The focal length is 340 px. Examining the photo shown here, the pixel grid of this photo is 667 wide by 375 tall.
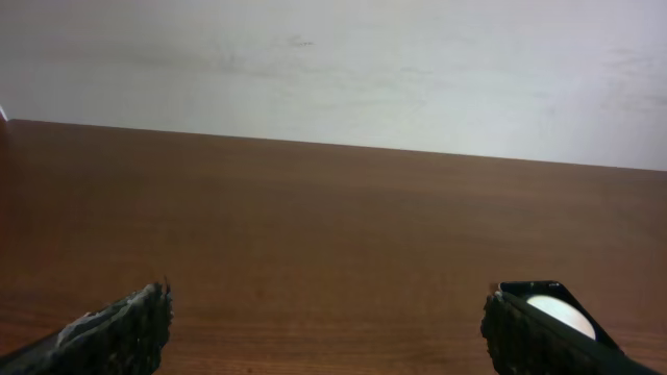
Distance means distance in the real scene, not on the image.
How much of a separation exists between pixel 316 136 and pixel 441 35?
263mm

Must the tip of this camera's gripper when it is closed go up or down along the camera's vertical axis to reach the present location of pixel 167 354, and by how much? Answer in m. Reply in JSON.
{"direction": "down", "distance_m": 0.092}

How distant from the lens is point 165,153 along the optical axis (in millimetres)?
530

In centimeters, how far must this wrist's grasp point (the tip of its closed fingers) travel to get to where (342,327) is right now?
21.1

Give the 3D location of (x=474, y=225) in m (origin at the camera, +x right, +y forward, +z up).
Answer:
(0.182, 0.438, -0.049)

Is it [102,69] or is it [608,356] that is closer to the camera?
[608,356]

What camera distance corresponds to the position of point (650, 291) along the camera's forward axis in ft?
1.184

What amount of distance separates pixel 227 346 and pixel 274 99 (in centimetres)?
41.6

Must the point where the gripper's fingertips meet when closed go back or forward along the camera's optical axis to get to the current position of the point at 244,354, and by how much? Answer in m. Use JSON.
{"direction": "forward", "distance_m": 0.164}

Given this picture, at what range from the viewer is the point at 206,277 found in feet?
1.055

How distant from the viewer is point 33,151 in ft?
1.632

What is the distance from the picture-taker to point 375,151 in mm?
614

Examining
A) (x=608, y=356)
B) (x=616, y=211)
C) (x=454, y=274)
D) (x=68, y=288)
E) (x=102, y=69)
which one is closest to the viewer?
(x=608, y=356)

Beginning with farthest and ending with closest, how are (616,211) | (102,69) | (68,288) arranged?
(102,69)
(616,211)
(68,288)

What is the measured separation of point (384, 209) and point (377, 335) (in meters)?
0.194

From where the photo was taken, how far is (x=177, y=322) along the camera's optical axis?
27.7cm

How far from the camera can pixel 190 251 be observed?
13.79 inches

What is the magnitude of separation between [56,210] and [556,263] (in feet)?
1.900

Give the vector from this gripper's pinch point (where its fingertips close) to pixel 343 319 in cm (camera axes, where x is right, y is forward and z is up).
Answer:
(0.9, 20.0, -8.1)

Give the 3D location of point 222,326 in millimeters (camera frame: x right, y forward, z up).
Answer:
(-92, 278, -114)

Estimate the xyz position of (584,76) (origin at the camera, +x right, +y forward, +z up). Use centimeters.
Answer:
(42.4, 56.8, 18.9)

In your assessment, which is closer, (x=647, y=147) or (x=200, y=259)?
(x=200, y=259)

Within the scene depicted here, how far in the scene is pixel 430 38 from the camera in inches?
21.06

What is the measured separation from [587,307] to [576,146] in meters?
0.415

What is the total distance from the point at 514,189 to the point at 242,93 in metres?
0.472

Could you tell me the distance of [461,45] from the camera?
1.777 feet

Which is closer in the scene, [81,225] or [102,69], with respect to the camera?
[81,225]
